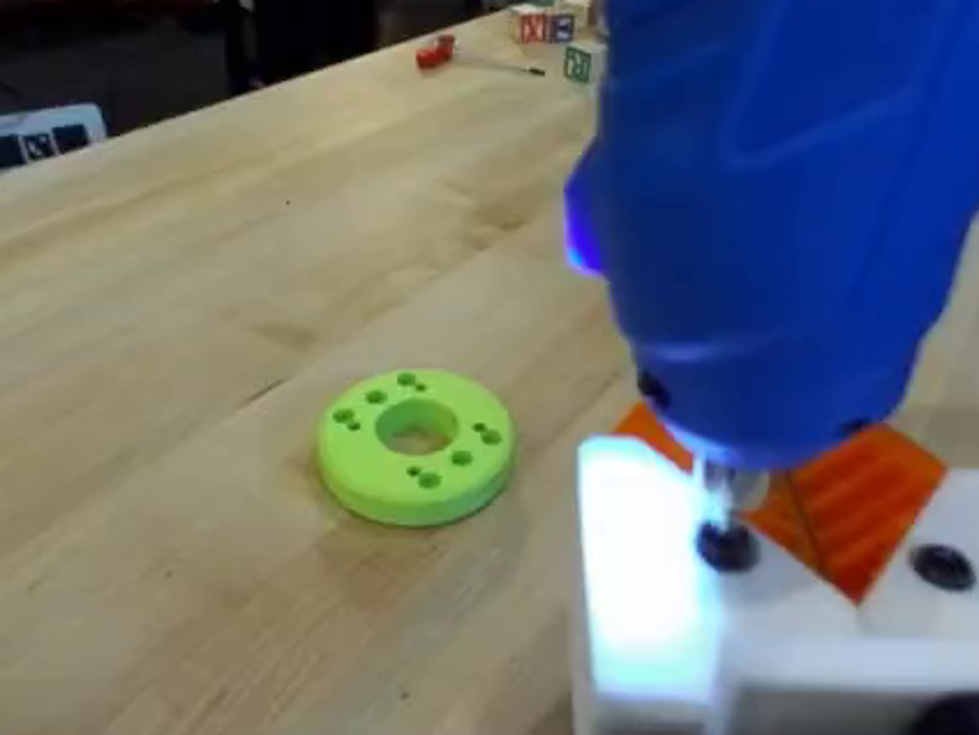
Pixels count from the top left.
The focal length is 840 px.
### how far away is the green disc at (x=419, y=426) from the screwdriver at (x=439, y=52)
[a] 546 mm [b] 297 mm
a

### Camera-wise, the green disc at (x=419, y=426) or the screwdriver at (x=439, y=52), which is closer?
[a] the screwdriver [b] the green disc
b

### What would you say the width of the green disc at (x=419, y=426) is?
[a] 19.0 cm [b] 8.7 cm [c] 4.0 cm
b

